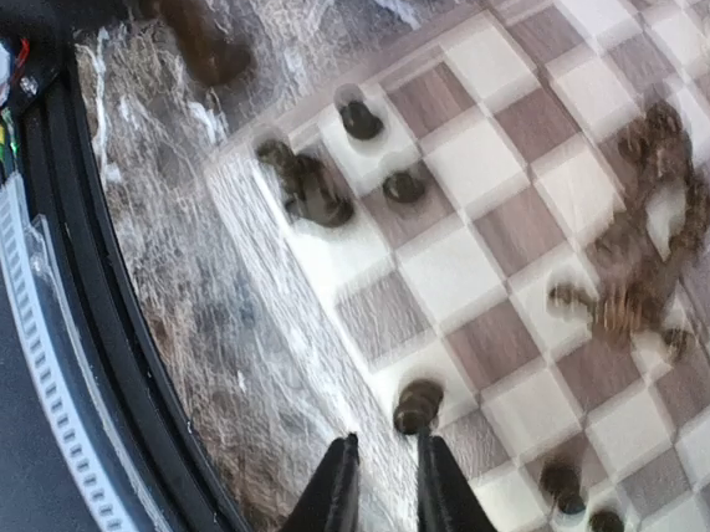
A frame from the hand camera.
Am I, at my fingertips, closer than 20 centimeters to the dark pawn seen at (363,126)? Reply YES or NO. YES
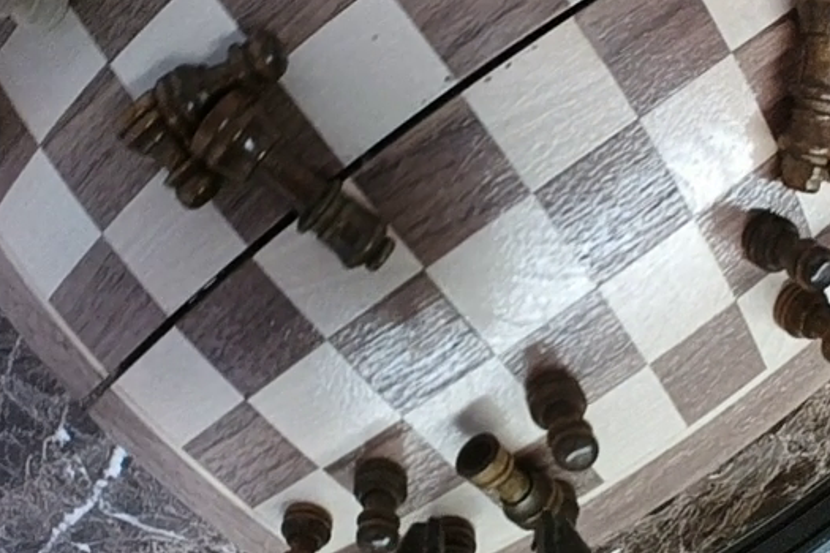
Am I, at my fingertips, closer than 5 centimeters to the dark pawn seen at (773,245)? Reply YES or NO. NO
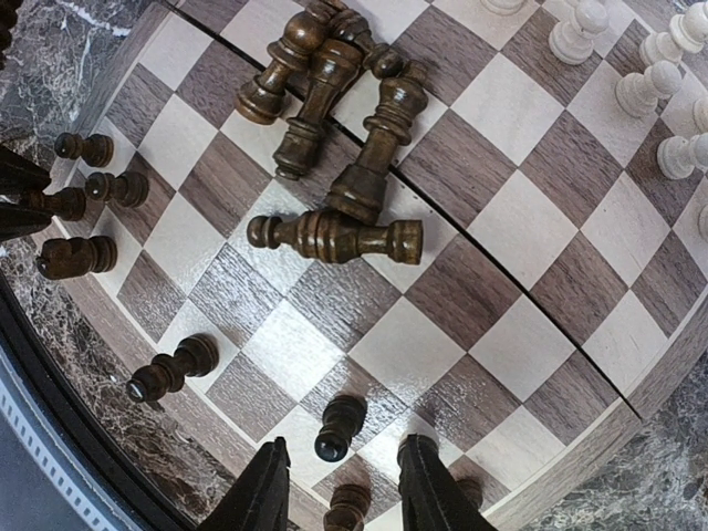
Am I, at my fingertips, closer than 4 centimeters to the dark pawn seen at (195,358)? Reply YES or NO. NO
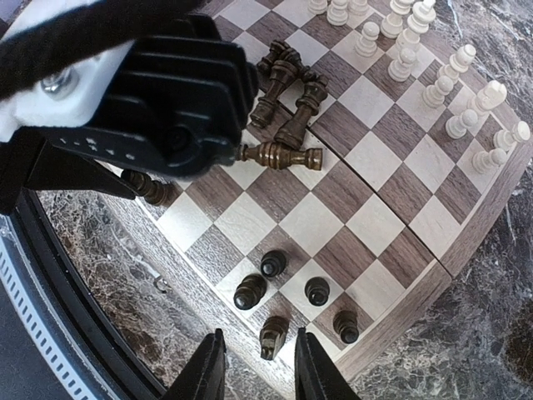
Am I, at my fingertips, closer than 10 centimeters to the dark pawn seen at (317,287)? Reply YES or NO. YES
